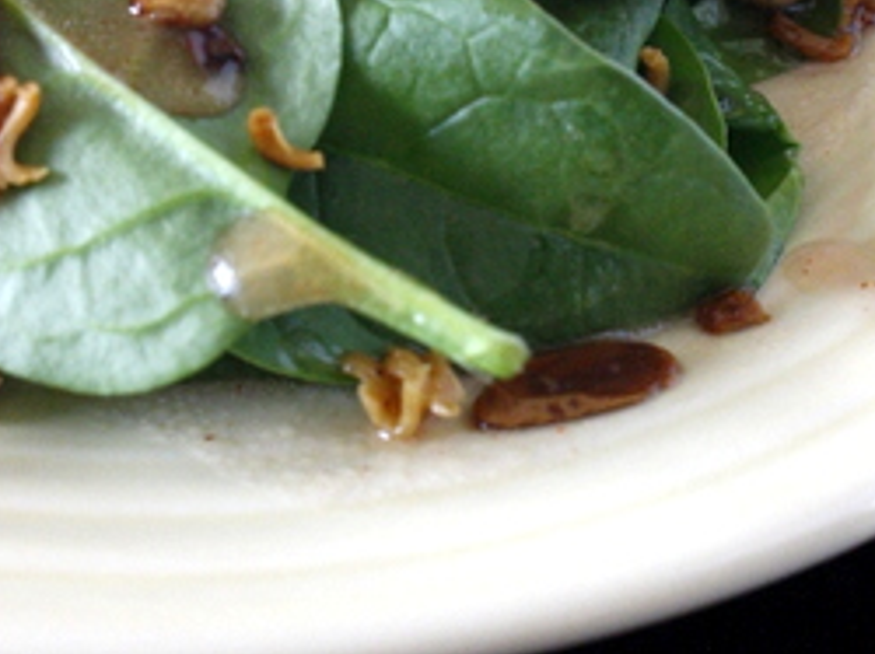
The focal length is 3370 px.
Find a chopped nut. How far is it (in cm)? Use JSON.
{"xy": [575, 382], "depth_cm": 31.2}
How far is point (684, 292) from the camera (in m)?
0.32
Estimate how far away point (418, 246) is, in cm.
31.8
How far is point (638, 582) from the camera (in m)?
0.28
